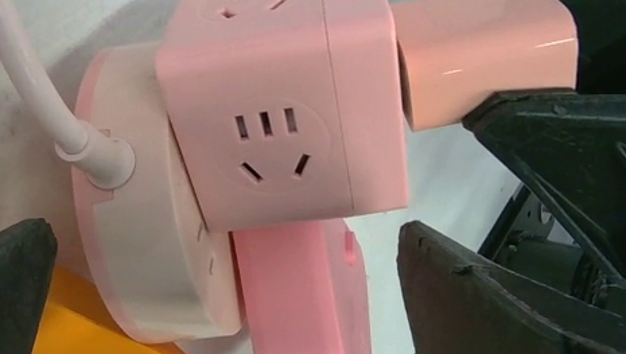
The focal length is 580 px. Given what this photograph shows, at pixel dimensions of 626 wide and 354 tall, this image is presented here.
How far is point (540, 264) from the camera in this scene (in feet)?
1.56

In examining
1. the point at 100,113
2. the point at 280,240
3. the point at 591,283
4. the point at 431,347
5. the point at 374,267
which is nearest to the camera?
the point at 431,347

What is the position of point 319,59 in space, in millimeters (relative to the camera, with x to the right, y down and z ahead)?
(1, -28, 138)

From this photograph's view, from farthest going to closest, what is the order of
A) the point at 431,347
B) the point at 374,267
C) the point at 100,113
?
the point at 374,267 > the point at 100,113 > the point at 431,347

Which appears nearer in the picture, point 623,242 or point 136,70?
point 136,70

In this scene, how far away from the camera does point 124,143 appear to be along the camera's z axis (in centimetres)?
14.2

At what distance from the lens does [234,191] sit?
6.27 inches

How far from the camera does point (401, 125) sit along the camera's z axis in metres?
0.15

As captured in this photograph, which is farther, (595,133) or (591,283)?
(591,283)

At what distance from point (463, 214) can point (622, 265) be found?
0.887 feet

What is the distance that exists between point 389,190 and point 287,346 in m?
0.07

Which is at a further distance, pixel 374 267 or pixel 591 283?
pixel 591 283

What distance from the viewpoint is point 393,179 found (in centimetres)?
15.8

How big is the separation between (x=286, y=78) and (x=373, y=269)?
249 mm

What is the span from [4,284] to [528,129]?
13.1 centimetres

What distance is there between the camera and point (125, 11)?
216 mm

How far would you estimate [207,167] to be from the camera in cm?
15.4

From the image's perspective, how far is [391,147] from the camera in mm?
152

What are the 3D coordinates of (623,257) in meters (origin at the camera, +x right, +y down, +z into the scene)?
(0.094, 0.024, 0.189)

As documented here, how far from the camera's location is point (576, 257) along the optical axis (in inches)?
18.49

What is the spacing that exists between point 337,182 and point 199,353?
149 millimetres

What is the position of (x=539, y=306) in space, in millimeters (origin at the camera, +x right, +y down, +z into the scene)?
(34, 20, 94)
